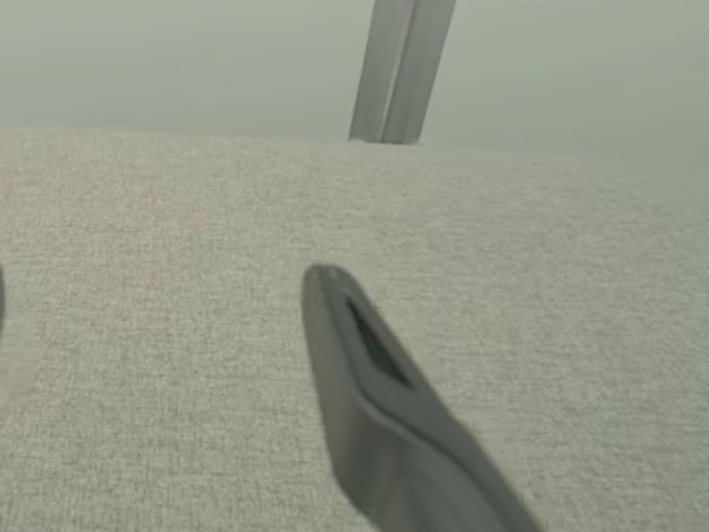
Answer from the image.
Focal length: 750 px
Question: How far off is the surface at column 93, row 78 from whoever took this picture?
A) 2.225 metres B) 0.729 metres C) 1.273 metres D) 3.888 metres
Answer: B

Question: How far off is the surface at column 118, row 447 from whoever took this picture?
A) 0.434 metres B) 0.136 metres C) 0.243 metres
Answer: C

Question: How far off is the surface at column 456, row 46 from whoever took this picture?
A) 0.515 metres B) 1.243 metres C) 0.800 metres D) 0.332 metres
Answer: C

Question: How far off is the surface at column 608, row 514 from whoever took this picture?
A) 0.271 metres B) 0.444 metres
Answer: A

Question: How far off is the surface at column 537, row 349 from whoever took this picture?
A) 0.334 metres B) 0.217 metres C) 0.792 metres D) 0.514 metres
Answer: A

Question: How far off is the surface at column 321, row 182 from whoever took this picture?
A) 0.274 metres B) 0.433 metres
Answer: B

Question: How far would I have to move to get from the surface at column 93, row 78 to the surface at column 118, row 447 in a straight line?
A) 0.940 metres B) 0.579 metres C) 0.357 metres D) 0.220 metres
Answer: B

